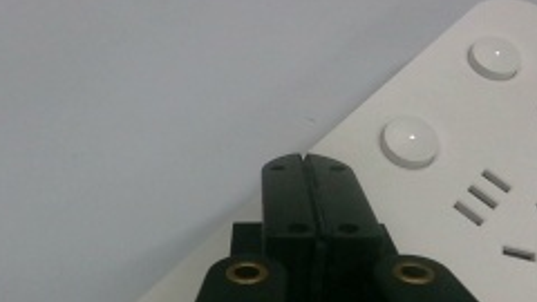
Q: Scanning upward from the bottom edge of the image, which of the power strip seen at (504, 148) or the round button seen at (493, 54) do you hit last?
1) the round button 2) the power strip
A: 1
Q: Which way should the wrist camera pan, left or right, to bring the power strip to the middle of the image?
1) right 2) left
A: 1
